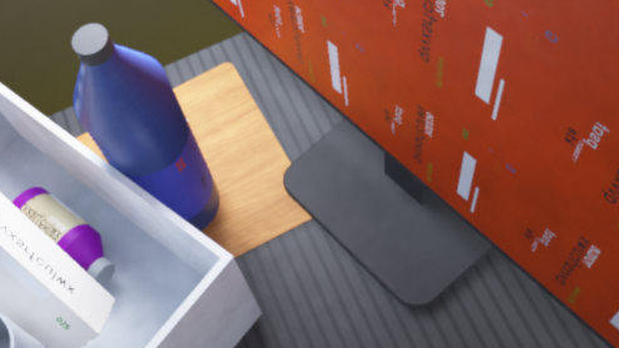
Prompt: Determine whether the bottle located at x=141, y=126 is positioned at a distance of less than 160 cm from the camera. Write 1 for yes and 0 for no.
Response: 1

Prompt: Is the surface at x=372, y=196 farther from the camera than the surface at x=584, y=81? Write 1 for yes and 0 for no.
Response: 1

Prompt: I need to know which is nearer the camera, the surface at x=275, y=67 or the surface at x=174, y=0.
Response: The surface at x=275, y=67.

Prompt: Camera distance of the surface at x=427, y=272?
Response: Approx. 80.8 cm.

Prompt: closer one? the surface at x=564, y=250 / the surface at x=322, y=177
Response: The surface at x=564, y=250.

